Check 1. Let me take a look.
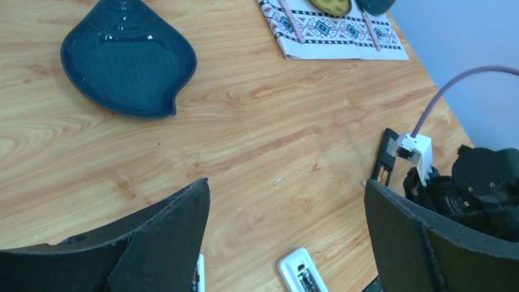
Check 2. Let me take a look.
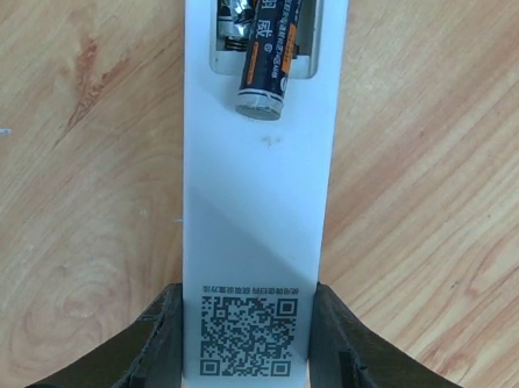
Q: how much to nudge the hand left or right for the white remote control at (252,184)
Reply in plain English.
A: 0.1 centimeters to the right to line up with the white remote control at (252,184).
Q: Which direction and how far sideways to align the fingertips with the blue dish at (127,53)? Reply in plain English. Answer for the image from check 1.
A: That's 22.5 centimeters to the left.
